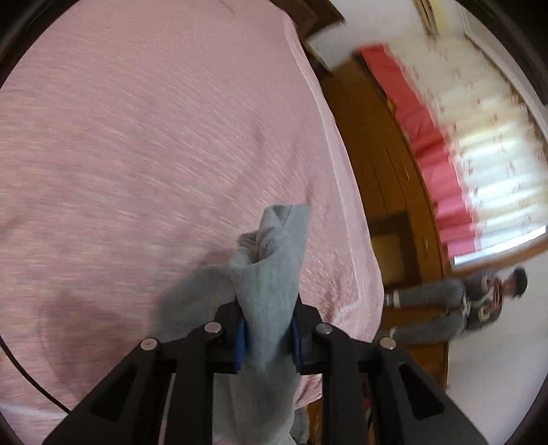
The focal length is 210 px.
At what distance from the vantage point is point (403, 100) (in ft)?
4.441

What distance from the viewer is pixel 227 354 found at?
71 millimetres

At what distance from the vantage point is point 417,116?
1310 mm

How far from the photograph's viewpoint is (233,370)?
0.070 metres

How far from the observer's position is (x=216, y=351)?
7.1 centimetres

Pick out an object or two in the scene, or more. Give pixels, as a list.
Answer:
- pink bedspread (154, 154)
- seated person (473, 301)
- pants (271, 274)

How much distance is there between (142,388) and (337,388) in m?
0.063

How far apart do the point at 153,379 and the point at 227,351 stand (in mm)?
32

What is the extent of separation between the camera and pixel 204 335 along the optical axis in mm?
76

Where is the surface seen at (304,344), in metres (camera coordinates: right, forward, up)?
(0.017, 0.078, -0.047)

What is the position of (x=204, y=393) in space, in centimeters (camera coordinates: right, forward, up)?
(-1.9, 4.9, -5.0)

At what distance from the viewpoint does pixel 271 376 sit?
9.1 cm

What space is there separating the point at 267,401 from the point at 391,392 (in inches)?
2.91

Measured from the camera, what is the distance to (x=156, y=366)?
0.194ft
